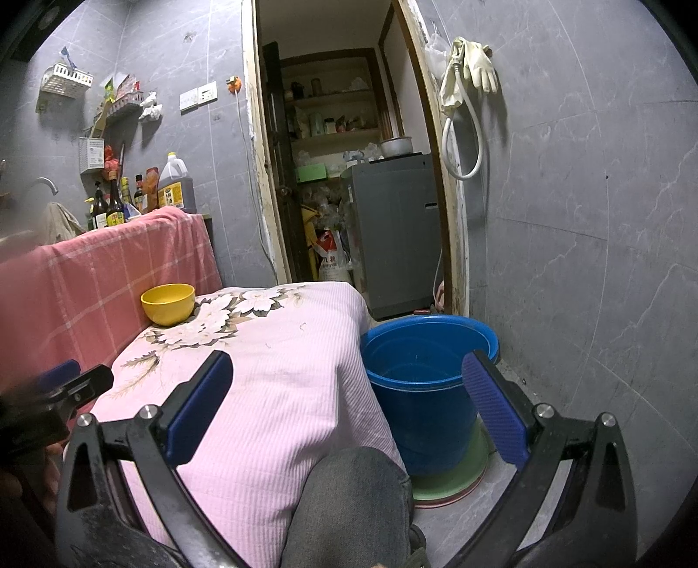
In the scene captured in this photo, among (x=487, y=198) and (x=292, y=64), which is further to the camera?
(x=292, y=64)

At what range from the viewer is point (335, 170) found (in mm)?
2095

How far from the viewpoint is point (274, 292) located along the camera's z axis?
0.552 metres

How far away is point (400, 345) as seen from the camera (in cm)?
58.2

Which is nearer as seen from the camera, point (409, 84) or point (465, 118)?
point (465, 118)

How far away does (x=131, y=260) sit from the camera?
1.502 feet

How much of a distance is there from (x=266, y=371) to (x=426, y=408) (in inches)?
9.41

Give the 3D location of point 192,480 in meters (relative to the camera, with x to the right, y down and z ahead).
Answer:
(-0.136, 0.182, 0.159)

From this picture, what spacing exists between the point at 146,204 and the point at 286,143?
1.167m

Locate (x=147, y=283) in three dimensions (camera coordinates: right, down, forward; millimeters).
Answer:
(-477, 14, 521)

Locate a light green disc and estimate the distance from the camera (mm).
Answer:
[454,481], 450 mm

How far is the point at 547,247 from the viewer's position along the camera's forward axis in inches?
24.01

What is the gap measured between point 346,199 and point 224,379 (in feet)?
5.113

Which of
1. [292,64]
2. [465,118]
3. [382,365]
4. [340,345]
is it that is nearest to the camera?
[340,345]

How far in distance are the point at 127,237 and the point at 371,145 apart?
81.85 inches

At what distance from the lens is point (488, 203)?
0.899 m

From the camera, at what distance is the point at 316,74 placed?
6.065 ft

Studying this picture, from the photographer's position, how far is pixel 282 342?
0.374 meters
